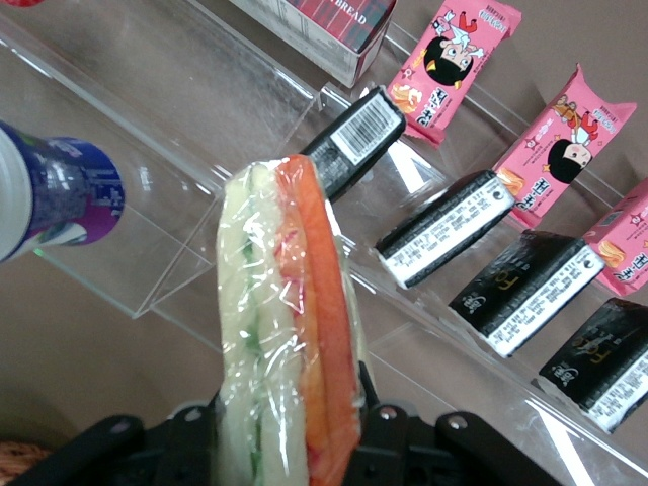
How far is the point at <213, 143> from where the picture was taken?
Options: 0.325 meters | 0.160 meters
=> 0.325 meters
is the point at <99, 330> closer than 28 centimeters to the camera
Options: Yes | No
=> No
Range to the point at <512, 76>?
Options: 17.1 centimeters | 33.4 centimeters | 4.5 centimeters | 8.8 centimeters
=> 33.4 centimeters
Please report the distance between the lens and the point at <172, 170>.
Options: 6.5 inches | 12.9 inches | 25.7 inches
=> 12.9 inches
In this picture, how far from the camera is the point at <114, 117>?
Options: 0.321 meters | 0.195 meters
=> 0.321 meters
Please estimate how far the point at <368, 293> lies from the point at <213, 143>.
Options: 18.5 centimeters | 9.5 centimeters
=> 18.5 centimeters
